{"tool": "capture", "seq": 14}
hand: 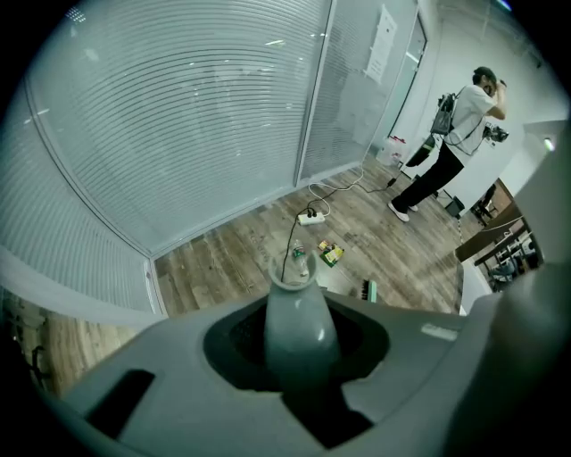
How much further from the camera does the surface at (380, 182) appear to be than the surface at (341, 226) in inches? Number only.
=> 22.5
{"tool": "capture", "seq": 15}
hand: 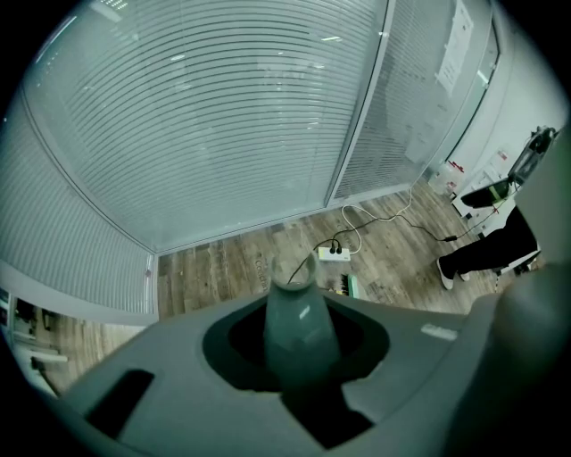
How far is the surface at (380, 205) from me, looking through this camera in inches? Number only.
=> 44.5
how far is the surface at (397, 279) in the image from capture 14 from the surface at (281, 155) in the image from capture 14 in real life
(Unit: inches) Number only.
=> 50.5
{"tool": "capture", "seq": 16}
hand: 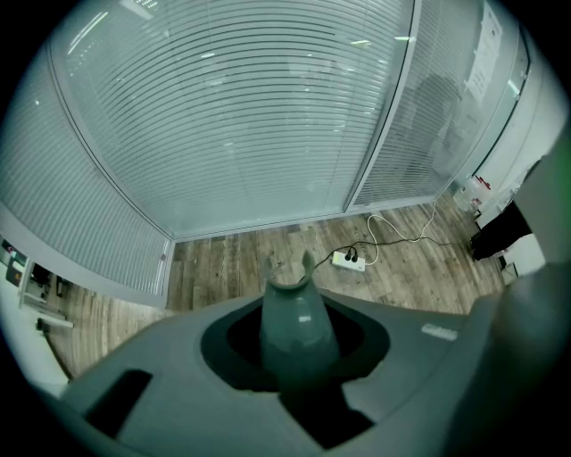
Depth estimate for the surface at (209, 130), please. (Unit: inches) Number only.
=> 15.3
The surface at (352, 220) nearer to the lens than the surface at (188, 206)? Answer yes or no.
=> No.
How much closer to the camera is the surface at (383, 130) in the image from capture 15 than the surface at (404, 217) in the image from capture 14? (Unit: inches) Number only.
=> 25.2
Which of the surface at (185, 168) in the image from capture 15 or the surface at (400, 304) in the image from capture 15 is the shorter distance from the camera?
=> surface at (185, 168) in the image from capture 15
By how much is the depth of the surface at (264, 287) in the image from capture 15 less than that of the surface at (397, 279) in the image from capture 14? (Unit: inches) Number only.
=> 4.7
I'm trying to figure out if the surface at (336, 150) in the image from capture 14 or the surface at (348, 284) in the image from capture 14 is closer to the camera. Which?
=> surface at (348, 284) in the image from capture 14
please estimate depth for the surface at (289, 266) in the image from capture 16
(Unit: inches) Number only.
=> 31.0
